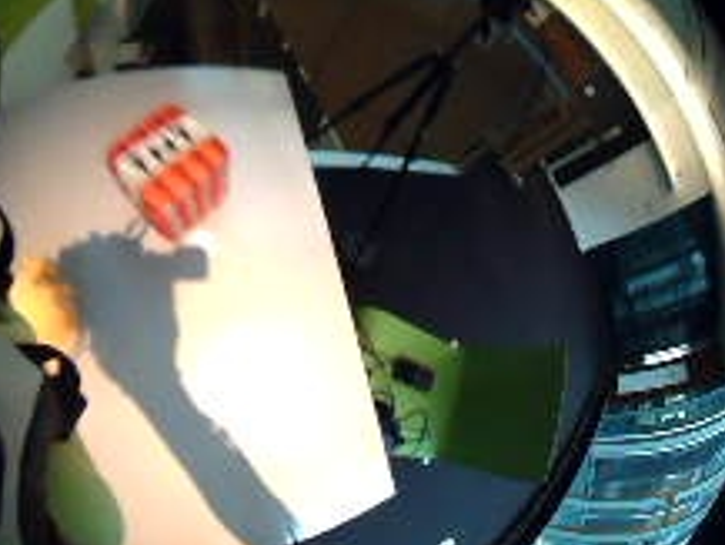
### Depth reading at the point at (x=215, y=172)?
8.9 inches

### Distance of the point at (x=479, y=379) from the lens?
31.1 inches

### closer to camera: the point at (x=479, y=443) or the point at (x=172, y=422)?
the point at (x=172, y=422)

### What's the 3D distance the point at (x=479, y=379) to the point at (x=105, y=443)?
37.7 inches

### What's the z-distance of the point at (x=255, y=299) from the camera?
11.9 inches

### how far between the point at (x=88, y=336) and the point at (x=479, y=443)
37.7 inches

